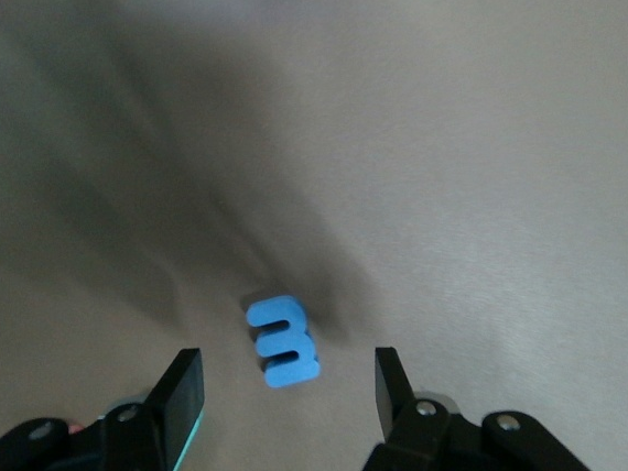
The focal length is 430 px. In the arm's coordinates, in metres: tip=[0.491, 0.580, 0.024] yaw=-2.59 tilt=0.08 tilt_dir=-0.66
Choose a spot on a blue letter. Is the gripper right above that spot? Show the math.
Blue letter: pixel (284, 341)
Spot straight below the gripper: (291, 346)
Offset right in the image ≈ -0.003 m
Offset up in the image ≈ 0.002 m
Image right, in the arm's axes = (cos(yaw), sin(yaw)) = (cos(-2.59), sin(-2.59)) = (-0.852, -0.524)
Image up, in the arm's axes = (-sin(yaw), cos(yaw)) = (0.524, -0.852)
Move = offset right · image right + offset up · image up = -0.003 · (-0.852, -0.524) + 0.002 · (0.524, -0.852) = (0.004, 0.000) m
New position = tip + move = (0.491, 0.580) + (0.004, 0.000) = (0.495, 0.580) m
Length of the move = √(0.004² + 0.000²) = 0.004 m
Lined up (within 0.02 m)? 0.004 < 0.02, so yes
